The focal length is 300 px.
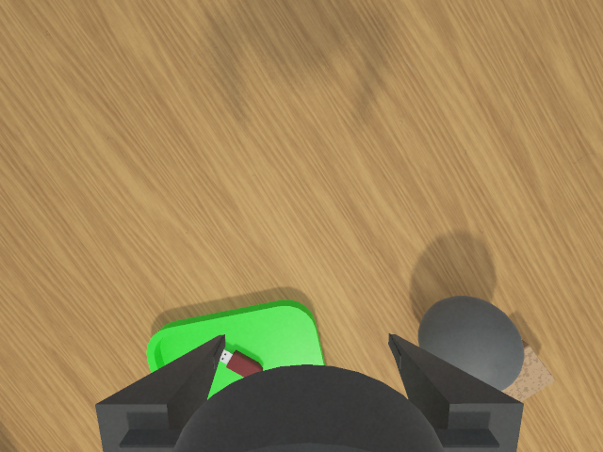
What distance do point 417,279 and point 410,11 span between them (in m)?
0.221

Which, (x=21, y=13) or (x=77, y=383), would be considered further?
(x=77, y=383)

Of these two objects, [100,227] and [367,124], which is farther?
[100,227]

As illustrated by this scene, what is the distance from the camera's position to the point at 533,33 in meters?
0.236

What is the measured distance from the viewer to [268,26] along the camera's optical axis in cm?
24.2

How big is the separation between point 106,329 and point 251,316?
0.475ft

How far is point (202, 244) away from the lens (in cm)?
27.0

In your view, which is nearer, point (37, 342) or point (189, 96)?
point (189, 96)

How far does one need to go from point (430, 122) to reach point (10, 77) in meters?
0.359

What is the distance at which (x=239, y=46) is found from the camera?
0.804 ft

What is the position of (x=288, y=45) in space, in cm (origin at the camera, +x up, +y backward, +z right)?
(14.8, -24.4, -1.0)

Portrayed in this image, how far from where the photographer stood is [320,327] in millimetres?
277

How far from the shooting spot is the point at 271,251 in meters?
0.269

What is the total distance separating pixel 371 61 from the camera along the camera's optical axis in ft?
0.798

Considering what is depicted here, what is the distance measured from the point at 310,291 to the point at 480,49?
24.5 centimetres

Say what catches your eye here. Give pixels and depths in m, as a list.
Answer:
- ball [474, 339]: 0.205 m
- plug [240, 363]: 0.273 m

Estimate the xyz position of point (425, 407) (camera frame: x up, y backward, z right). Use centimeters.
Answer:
(-6.4, -10.4, 4.3)

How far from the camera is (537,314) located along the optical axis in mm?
268
